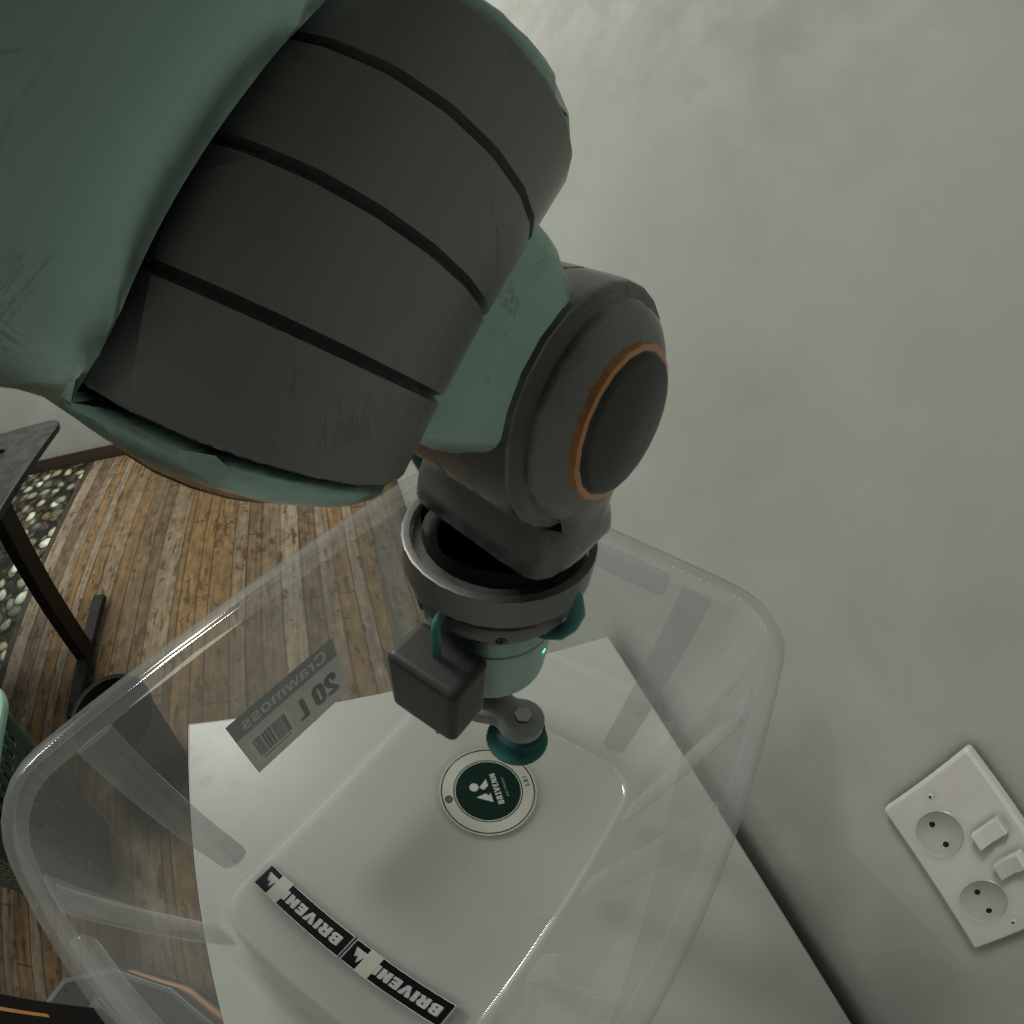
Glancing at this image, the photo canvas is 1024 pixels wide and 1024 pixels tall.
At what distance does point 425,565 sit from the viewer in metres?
0.155

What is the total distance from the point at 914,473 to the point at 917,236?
0.138 meters

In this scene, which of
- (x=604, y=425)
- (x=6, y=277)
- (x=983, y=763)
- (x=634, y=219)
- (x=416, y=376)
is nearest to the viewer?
(x=6, y=277)

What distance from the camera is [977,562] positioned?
0.601 feet

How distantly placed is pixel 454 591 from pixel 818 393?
0.900 feet

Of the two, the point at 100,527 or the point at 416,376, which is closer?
the point at 416,376

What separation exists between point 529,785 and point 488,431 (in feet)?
1.327

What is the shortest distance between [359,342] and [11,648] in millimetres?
2243

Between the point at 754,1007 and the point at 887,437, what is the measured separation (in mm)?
460

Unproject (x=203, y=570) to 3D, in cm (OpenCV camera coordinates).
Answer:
(-119.2, 22.6, 164.4)

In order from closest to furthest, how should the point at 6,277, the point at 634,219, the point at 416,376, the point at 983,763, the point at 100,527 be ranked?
the point at 6,277 → the point at 416,376 → the point at 983,763 → the point at 634,219 → the point at 100,527

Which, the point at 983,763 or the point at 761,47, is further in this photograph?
the point at 761,47

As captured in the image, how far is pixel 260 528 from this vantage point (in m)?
1.875

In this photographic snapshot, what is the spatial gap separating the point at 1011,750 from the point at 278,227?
0.365 meters

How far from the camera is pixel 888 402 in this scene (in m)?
0.228

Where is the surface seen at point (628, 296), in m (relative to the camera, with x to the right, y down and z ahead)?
(0.028, -0.052, 0.109)

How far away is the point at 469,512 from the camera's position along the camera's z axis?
0.515ft

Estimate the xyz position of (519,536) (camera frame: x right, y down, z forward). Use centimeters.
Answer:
(0.2, 0.7, 14.6)

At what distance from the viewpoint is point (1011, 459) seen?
0.158m

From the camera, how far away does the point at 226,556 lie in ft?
5.647

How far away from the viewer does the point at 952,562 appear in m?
0.199

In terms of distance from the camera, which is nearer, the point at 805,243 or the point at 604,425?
the point at 604,425

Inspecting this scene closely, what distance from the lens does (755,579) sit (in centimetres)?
35.6
